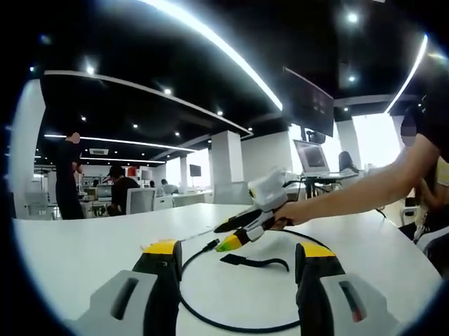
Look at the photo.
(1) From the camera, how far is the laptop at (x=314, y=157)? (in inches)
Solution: 34.8
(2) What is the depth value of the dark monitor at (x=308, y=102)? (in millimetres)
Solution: 798
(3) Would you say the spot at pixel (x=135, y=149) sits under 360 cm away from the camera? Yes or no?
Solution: No.
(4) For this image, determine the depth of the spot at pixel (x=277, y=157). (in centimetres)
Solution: 475.3
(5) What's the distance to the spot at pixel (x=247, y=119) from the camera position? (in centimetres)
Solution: 405.9
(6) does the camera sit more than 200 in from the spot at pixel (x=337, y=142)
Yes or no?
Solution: No.
